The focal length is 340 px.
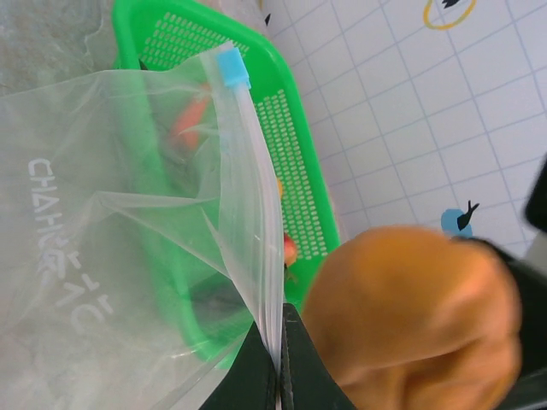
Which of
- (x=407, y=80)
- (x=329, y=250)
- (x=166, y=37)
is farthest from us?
(x=407, y=80)

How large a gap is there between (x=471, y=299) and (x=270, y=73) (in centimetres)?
44.0

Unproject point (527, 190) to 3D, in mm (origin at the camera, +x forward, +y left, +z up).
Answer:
(566, -436, 28)

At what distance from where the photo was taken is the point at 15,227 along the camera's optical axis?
0.271 metres

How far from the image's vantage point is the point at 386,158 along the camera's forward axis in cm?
68.1

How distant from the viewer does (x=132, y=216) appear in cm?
33.5

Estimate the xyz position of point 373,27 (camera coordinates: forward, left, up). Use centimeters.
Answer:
(62.9, -19.0, 33.9)

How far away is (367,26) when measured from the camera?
0.633m

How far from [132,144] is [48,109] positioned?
0.264ft

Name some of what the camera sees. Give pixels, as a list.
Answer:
- zipper [252, 196]

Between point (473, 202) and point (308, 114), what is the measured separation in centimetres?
37.8

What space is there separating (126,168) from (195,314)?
0.168 m

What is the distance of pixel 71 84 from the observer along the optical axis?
336 mm

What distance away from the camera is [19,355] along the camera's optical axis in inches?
9.91

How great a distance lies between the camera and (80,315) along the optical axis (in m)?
0.289

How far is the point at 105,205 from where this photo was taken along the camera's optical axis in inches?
12.92

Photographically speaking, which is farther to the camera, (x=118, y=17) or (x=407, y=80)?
(x=407, y=80)

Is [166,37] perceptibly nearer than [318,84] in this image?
Yes
